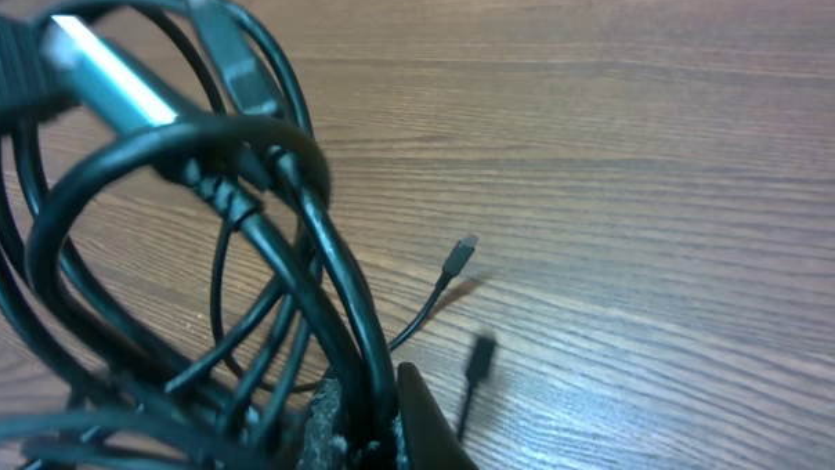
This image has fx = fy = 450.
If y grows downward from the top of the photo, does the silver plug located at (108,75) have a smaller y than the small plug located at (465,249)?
yes
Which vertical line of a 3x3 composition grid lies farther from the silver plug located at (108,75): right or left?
right
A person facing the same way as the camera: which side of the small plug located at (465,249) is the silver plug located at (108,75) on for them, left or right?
left
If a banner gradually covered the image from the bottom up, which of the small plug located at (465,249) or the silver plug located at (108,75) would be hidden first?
the small plug
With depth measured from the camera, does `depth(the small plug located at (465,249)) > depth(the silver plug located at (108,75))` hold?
yes
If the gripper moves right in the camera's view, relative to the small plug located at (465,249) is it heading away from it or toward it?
toward it
